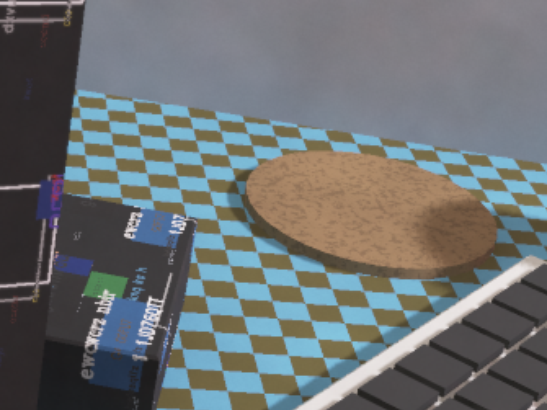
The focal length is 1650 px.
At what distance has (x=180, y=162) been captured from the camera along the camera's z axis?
22.90 inches

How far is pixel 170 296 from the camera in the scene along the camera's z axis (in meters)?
0.434

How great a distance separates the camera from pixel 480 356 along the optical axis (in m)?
0.459

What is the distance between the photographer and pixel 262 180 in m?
0.570
